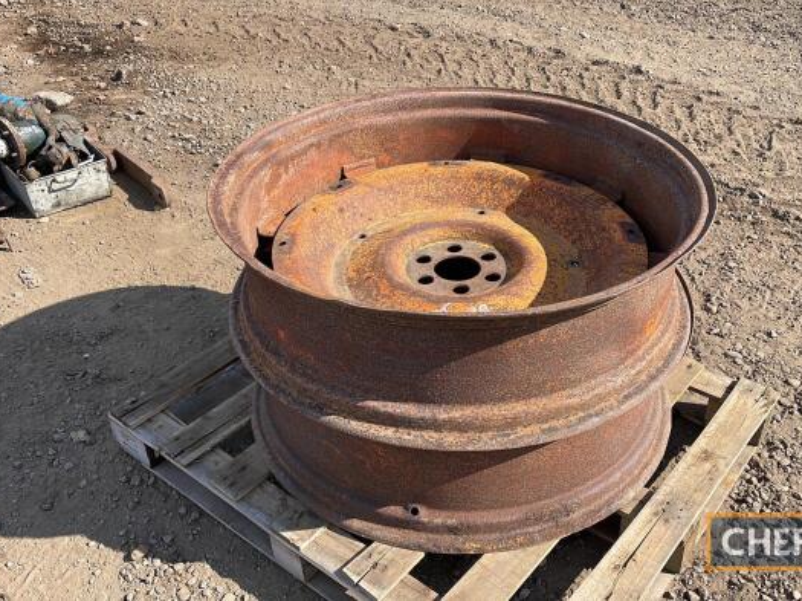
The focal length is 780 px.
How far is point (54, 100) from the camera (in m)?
6.473
